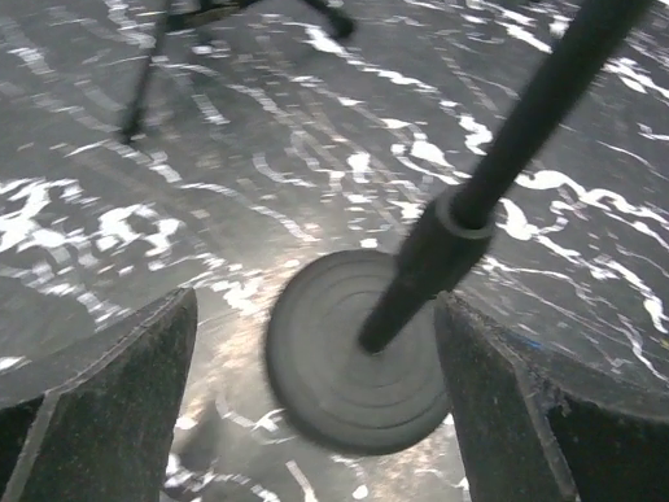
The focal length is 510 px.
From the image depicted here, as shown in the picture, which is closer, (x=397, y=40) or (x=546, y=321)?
(x=546, y=321)

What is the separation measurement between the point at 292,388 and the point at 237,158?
0.14 metres

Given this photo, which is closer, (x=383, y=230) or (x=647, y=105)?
(x=383, y=230)

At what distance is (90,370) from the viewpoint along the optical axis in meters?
0.09

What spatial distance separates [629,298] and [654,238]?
0.175ft

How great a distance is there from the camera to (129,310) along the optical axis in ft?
0.88

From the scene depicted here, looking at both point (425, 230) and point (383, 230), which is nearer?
point (425, 230)

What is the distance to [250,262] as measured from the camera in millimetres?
291

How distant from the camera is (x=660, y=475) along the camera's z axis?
55 mm

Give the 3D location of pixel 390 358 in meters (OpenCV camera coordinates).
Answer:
(0.029, 0.056, 0.268)

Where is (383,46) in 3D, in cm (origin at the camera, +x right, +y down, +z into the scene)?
(3.5, -14.9, 36.7)

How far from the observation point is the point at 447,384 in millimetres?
136

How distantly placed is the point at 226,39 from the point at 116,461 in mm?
314

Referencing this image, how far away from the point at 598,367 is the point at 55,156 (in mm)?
346

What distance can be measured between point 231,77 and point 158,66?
4.8 cm

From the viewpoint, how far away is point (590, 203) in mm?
349

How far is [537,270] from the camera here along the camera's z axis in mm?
323

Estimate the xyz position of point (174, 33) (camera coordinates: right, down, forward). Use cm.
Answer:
(-10.9, -14.8, 33.8)

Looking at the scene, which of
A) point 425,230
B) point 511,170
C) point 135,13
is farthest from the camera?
point 135,13

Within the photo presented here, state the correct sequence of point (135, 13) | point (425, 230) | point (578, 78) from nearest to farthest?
point (578, 78) < point (425, 230) < point (135, 13)

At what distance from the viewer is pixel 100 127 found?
304 mm

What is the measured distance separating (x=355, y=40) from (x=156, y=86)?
14.5 cm

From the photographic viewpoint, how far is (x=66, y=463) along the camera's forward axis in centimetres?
7.4
